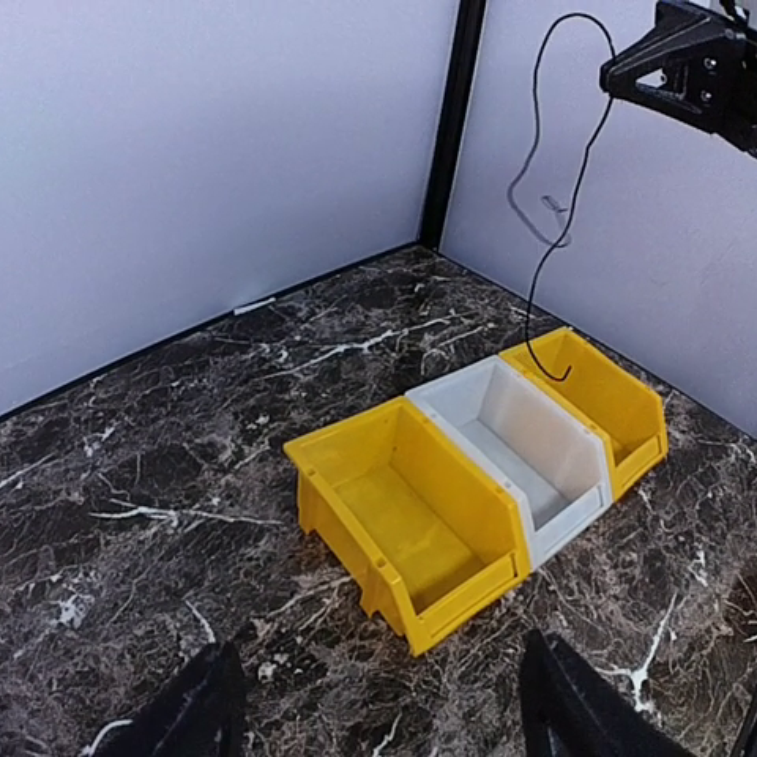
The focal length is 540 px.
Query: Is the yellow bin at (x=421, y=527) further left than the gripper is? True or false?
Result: False.
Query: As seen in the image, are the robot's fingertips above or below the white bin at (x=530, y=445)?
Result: Below.
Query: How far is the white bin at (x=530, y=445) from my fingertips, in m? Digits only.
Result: 0.449
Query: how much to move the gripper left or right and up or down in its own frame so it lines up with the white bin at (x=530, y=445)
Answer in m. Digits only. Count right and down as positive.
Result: 0.151, 0.180
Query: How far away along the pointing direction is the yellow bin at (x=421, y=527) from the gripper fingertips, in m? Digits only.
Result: 0.301
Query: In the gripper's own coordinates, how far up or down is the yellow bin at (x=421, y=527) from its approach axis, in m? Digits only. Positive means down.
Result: 0.212
